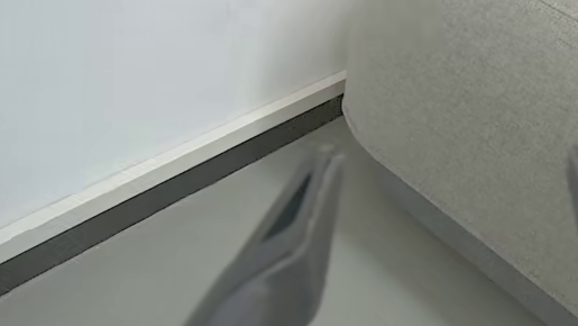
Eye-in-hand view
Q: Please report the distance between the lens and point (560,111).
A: 36.2 centimetres
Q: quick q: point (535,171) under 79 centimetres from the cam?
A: yes
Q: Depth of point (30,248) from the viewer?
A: 55.5 centimetres
